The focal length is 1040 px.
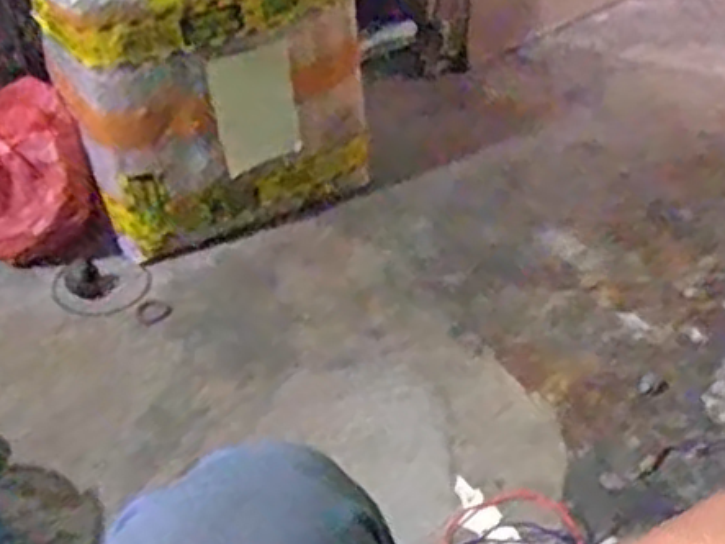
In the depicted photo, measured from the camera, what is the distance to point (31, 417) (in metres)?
1.115

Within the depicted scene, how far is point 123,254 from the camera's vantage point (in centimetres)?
128.3

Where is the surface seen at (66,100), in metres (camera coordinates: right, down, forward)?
(-0.321, -0.182, 1.212)

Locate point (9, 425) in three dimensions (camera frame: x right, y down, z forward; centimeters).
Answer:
(-36.3, 16.2, 110.1)

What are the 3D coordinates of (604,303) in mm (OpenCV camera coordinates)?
(288, 39, 1207)

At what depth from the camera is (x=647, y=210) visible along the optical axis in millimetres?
1339

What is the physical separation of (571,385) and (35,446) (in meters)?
0.570

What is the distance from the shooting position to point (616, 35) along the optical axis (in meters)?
1.654

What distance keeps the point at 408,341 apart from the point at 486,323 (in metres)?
0.098

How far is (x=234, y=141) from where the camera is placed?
1.240m

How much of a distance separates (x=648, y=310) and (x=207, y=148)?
1.783 ft

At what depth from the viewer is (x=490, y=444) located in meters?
1.085

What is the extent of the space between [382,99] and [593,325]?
0.494m

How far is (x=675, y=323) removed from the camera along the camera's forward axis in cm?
118.7

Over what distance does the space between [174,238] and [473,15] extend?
638 mm

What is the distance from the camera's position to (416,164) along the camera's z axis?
1430 mm

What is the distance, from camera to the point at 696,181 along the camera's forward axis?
1375 mm
